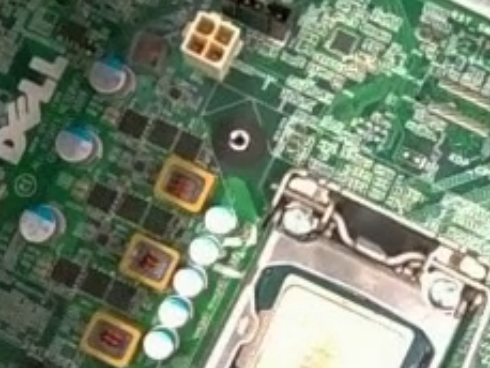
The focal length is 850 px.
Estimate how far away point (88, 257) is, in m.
0.190
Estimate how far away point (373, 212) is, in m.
0.188
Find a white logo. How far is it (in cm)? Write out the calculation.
Pixel: (9, 144)
Edge pixels: (2, 157), (47, 63)
Apparent span = √((47 - 2)² + (157 - 63)²) = 104 px
Actual span ≈ 2.4 cm
Distance from the camera = focal length · actual span / apparent span = 850 · 2.4 / 104 = 19.6 cm
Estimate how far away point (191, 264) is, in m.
0.185
